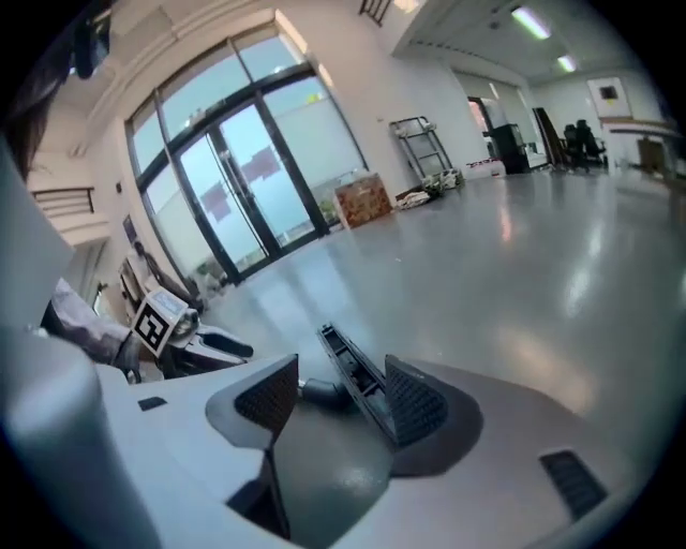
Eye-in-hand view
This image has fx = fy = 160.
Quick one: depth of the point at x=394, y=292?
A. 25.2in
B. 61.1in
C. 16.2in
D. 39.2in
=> C
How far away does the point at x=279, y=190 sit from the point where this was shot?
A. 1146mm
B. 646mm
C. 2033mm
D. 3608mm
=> C
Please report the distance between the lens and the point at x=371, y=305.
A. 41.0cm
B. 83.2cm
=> A
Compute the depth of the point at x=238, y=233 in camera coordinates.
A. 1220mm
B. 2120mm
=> B
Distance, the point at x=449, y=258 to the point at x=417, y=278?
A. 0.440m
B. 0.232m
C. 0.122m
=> C
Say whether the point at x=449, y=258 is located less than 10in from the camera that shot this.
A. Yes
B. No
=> B
